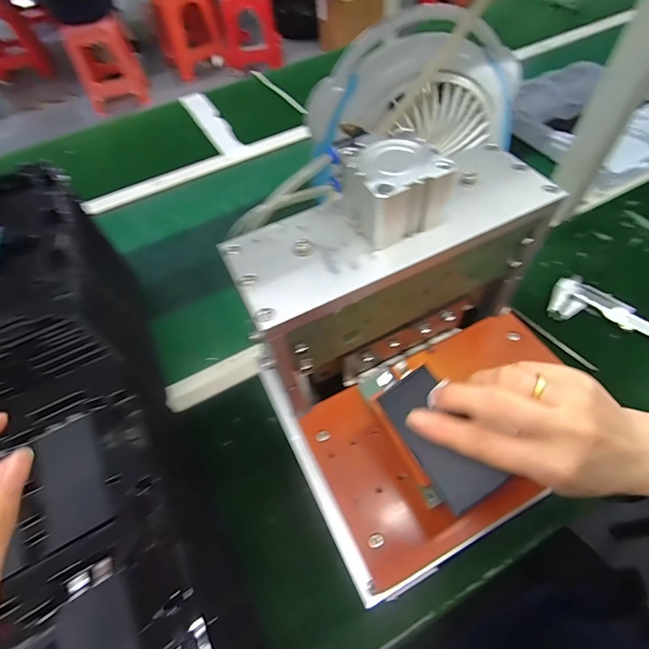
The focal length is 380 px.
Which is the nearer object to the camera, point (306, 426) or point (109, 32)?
point (306, 426)

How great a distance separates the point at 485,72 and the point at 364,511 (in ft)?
1.520

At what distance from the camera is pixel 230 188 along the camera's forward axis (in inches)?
25.76

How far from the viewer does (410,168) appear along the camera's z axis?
221 mm

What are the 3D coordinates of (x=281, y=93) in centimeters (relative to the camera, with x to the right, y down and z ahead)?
(-9.7, -52.7, 86.1)

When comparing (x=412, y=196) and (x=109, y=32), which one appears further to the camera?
(x=109, y=32)

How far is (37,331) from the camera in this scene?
0.995ft

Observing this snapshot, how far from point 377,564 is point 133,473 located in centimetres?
18.3

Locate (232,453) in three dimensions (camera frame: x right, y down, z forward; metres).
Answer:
(-0.102, 0.143, 0.418)

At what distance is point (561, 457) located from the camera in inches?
7.80

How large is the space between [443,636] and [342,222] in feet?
1.467

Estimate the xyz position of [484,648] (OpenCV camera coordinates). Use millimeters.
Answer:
(167, 339, 395)

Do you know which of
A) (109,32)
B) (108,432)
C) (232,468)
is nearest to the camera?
(108,432)

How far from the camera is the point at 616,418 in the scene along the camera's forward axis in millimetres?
223

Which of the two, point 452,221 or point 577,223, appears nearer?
point 452,221

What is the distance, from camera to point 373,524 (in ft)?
0.900

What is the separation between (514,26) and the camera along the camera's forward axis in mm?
1059

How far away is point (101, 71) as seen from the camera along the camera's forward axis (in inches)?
85.29

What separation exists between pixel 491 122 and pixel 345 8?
2.151 metres

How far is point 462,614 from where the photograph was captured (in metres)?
0.413

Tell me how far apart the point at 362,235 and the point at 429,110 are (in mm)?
262

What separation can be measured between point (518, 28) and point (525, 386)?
128.1 centimetres

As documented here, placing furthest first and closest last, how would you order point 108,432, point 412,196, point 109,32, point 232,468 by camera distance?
point 109,32
point 232,468
point 108,432
point 412,196
